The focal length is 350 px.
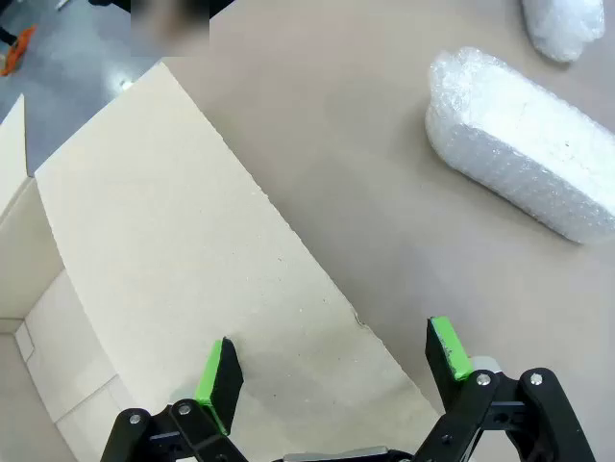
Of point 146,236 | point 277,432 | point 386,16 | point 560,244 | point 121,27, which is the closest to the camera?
point 277,432

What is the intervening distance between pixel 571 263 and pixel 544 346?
6.6 cm

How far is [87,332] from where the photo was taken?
0.932 feet

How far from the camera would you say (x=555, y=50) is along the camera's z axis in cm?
21.9

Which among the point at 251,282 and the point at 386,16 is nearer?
the point at 251,282

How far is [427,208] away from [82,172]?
0.230 meters

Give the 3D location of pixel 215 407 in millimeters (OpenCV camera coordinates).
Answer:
(-30, 56, 102)

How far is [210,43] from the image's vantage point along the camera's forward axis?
0.980ft

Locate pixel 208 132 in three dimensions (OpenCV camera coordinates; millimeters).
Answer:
(-45, -47, 150)

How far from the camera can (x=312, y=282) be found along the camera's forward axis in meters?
0.133

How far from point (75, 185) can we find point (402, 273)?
0.222m

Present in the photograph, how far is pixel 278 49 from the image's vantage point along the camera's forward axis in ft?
0.923

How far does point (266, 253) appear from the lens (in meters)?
0.139

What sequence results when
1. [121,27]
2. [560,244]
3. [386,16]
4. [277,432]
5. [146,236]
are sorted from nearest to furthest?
[277,432] → [146,236] → [560,244] → [386,16] → [121,27]

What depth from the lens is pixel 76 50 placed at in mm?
1547

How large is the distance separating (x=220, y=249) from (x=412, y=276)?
0.481 ft

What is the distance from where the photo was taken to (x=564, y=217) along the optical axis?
0.187 meters

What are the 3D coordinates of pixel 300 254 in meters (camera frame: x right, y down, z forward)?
(-0.003, 0.008, 0.136)

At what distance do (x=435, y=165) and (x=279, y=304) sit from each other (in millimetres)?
170

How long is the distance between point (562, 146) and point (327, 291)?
0.505 feet

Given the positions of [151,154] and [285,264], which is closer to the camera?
[285,264]

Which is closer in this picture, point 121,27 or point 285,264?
point 285,264

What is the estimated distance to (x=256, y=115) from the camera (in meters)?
0.277
